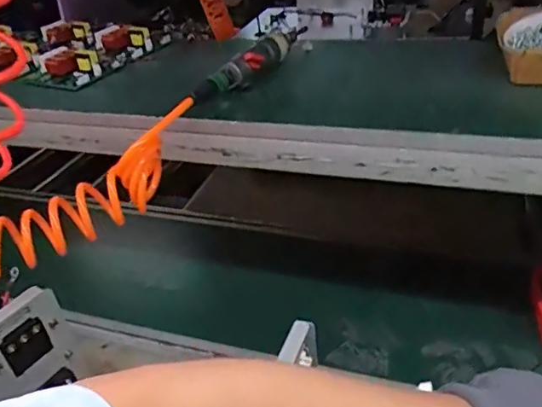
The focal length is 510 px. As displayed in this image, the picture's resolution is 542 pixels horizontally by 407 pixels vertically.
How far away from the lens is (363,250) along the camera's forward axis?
1.036 m

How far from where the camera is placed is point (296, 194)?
1.141m

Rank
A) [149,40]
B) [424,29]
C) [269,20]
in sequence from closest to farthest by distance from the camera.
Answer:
1. [149,40]
2. [424,29]
3. [269,20]

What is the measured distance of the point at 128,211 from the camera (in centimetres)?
112.4

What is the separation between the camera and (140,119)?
0.640 m

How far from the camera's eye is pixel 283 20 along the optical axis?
1.183 meters

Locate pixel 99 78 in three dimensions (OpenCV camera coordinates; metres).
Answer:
(-0.248, -0.181, 0.742)

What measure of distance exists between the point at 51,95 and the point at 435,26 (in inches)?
28.57

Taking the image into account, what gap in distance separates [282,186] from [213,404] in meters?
0.875

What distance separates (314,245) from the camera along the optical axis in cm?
106.0

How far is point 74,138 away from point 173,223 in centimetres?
49.0

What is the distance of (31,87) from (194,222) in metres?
0.475

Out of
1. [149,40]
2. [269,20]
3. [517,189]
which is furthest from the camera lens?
[269,20]

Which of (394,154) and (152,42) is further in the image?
(152,42)

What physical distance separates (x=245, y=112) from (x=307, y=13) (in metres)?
0.671

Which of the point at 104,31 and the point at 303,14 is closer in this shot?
the point at 104,31

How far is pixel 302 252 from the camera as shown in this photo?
1.063 metres

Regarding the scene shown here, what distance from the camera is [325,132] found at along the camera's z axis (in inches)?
21.30

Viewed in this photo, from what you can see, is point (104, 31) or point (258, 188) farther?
point (258, 188)

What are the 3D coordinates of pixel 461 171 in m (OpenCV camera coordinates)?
(0.193, -0.032, 0.515)

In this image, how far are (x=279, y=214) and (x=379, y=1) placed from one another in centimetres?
59.0

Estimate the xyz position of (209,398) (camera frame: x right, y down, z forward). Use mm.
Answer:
(-35, 109, 284)

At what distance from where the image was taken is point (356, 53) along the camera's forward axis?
0.717 metres
